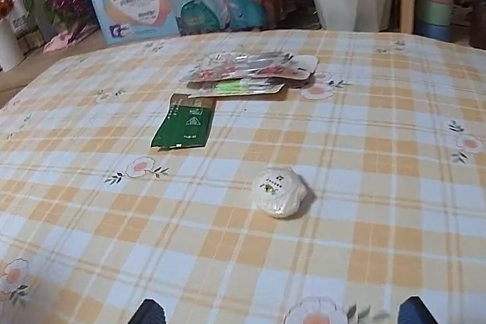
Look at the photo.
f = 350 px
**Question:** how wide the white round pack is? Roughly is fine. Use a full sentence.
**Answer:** The width of the white round pack is 43 millimetres.

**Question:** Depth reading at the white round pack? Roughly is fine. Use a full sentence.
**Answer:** The distance from the camera to the white round pack is 257 millimetres.

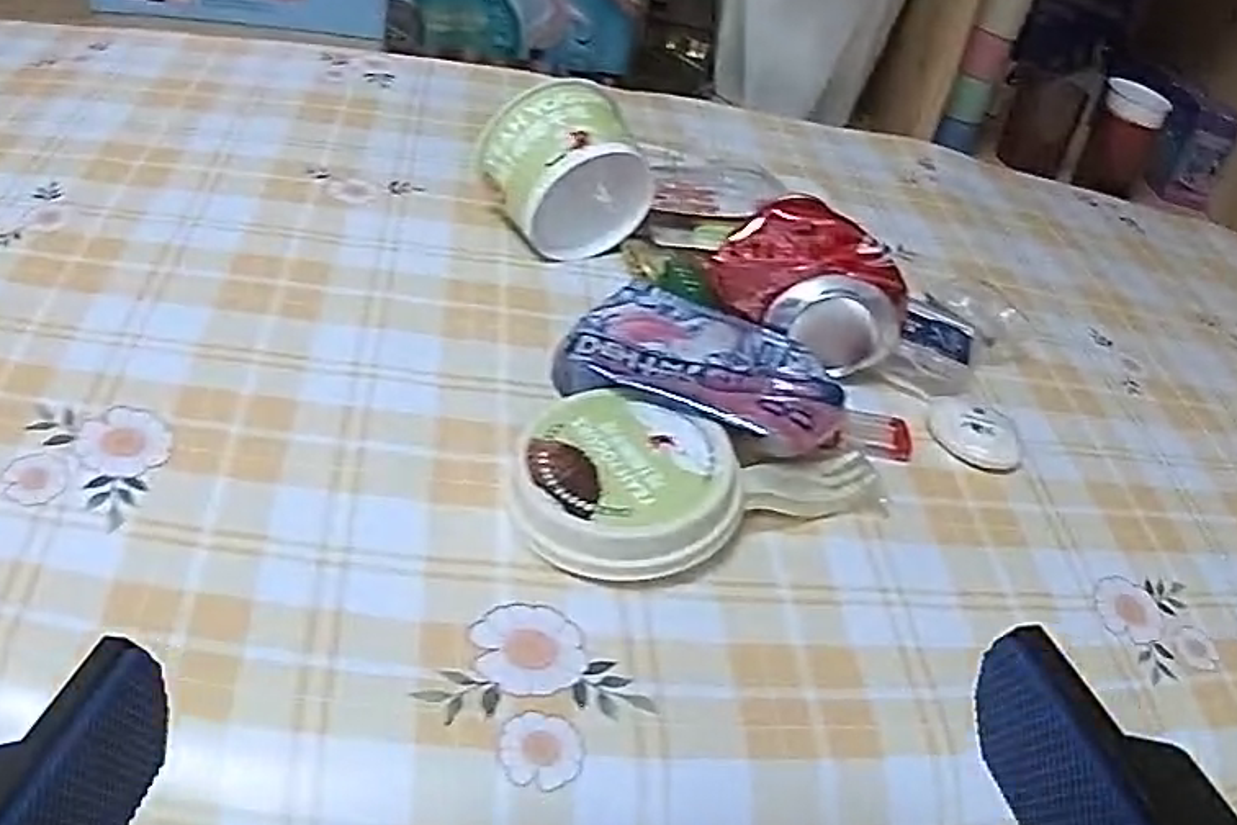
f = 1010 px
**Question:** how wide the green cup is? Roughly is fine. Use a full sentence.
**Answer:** The width of the green cup is 73 millimetres.

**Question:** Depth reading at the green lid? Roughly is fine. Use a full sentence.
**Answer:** The distance from the camera to the green lid is 360 millimetres.

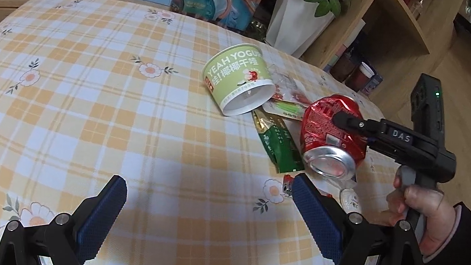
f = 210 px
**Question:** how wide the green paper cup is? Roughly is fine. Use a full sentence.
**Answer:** The width of the green paper cup is 74 millimetres.

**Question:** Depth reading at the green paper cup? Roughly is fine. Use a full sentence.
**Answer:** The distance from the camera to the green paper cup is 214 millimetres.

